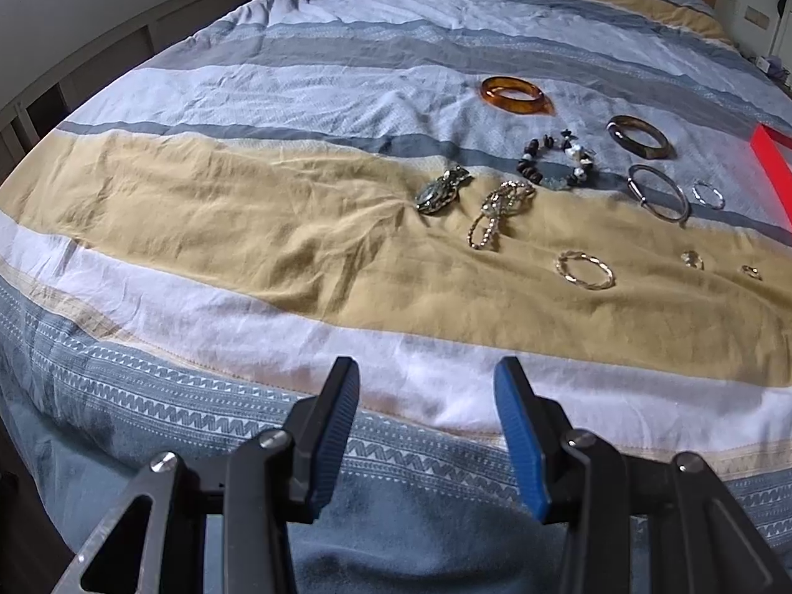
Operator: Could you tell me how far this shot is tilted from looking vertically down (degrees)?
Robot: 35
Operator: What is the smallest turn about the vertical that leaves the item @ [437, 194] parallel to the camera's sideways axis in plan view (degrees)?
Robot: 47
